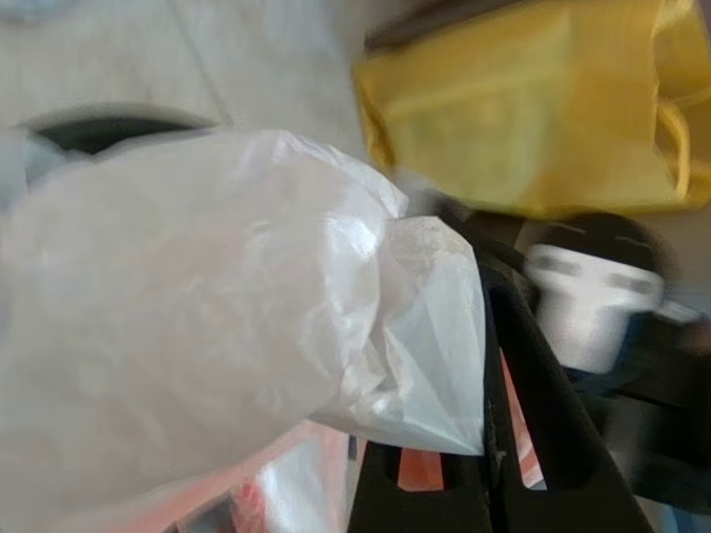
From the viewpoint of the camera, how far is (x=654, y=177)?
0.605 m

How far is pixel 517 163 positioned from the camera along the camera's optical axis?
0.685 meters

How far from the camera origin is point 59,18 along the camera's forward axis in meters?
0.623

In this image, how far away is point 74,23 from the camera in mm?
631

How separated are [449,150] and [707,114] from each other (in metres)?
0.273

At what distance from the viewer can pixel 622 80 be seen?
53.7 centimetres

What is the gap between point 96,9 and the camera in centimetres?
64.3

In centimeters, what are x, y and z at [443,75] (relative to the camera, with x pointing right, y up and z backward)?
(8.2, 17.9, -65.3)

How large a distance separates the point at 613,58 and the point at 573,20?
44 mm

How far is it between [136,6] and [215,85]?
10.1cm

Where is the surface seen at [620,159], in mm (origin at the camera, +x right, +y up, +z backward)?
(232, 94, -597)

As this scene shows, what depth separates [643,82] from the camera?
52.7cm

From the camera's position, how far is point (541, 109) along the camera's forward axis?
2.045 ft

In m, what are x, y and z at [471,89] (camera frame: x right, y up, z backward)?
(0.108, 0.164, -0.646)

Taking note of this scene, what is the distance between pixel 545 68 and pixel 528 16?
0.045 metres

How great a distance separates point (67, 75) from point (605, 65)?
1.502 ft

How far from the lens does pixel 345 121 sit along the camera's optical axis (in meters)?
0.843

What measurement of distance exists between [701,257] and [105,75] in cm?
59.7
